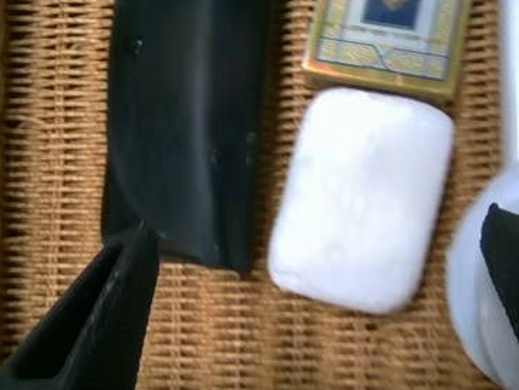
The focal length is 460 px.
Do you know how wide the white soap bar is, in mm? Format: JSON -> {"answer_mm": 61}
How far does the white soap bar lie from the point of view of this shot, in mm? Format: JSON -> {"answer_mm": 184}
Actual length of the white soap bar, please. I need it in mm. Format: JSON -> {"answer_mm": 87}
